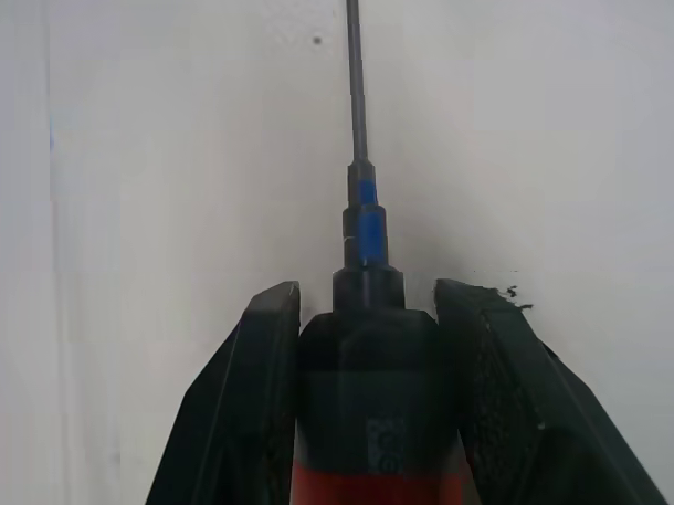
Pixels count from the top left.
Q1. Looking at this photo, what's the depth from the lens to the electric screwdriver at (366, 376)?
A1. 0.079 metres

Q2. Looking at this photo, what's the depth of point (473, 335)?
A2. 0.081 metres

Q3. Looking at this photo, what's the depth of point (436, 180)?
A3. 0.111 metres

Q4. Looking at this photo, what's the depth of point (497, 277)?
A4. 0.097 metres

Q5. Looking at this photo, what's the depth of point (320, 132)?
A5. 0.126 metres

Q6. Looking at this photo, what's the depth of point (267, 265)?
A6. 0.122 metres

